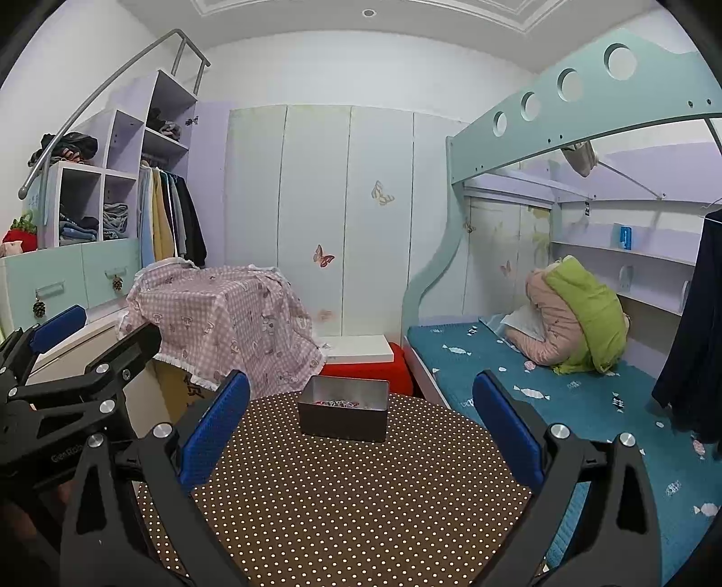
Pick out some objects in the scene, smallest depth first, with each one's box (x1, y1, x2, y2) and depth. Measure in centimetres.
dark metal box: [297, 376, 389, 442]; 39.7 cm
pink checkered cloth: [119, 258, 325, 399]; 85.2 cm
cardboard box: [153, 360, 214, 424]; 98.5 cm
pink pillow: [506, 270, 583, 366]; 104.5 cm
dark hanging garment: [173, 176, 207, 267]; 134.0 cm
red storage box: [320, 343, 413, 396]; 144.2 cm

